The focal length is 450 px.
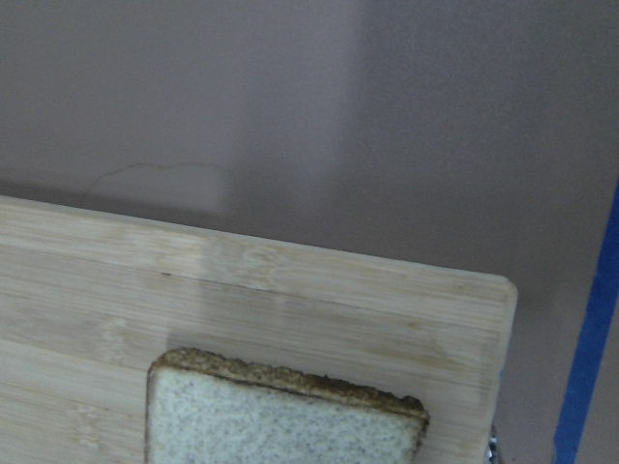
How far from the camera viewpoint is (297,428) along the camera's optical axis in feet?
0.563

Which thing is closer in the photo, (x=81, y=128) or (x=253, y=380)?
(x=253, y=380)

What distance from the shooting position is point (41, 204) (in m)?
0.201

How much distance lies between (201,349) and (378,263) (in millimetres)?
84

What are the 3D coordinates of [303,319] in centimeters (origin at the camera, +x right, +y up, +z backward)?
(-0.3, -3.6, -18.0)

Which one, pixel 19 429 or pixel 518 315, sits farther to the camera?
pixel 19 429

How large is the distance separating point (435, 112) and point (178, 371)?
14.4 cm

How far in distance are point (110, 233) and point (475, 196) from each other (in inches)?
6.00

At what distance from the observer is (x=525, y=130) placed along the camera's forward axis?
171 mm

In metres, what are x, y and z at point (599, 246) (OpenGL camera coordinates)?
(0.111, -0.006, -0.171)

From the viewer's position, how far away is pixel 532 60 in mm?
168

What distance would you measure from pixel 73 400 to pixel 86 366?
0.019 m

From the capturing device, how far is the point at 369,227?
0.187 metres

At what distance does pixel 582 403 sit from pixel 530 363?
0.026 m

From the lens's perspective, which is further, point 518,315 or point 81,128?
point 81,128

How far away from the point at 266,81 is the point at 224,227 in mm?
65

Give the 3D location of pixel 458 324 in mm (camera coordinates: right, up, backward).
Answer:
(56, -35, -169)

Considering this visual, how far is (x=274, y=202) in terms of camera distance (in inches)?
7.62

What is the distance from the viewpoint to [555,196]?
17.2 cm

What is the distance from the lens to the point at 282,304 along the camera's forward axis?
0.592 feet

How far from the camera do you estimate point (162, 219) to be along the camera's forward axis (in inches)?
8.05
